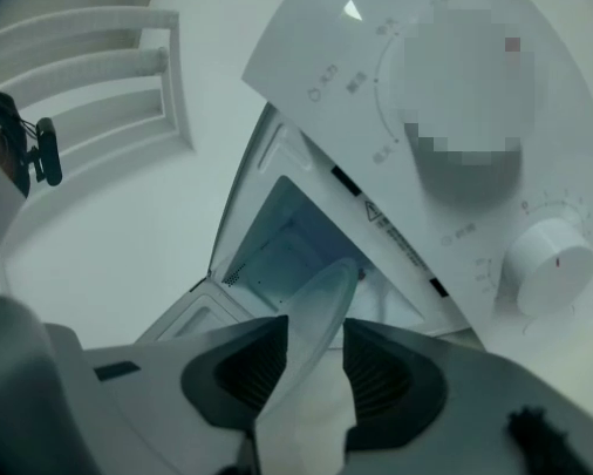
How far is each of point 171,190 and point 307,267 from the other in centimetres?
61.1

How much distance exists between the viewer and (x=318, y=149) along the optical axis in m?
0.097

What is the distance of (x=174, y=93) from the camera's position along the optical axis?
61.8 centimetres

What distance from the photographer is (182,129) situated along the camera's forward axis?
0.720m

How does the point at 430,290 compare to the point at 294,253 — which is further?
the point at 294,253

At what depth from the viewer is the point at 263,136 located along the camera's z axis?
0.110m

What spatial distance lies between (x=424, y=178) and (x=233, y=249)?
207 millimetres

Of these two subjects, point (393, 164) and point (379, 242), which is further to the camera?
point (379, 242)

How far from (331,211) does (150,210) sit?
70.7 cm

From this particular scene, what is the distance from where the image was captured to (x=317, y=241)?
1.616 ft

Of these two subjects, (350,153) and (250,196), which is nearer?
(350,153)

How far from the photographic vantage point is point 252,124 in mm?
498

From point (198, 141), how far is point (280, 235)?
63.2cm

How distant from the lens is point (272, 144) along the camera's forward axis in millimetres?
110

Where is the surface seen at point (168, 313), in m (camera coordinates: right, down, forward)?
(-0.215, 0.127, 0.253)

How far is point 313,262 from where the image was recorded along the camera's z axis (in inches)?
18.69

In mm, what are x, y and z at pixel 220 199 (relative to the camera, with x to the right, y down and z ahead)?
(-320, -155, 713)
